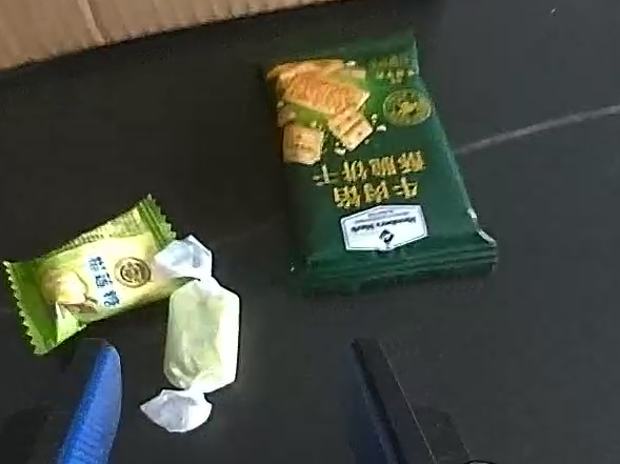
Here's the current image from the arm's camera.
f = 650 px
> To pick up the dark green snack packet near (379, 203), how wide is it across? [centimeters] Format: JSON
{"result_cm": 4.6}
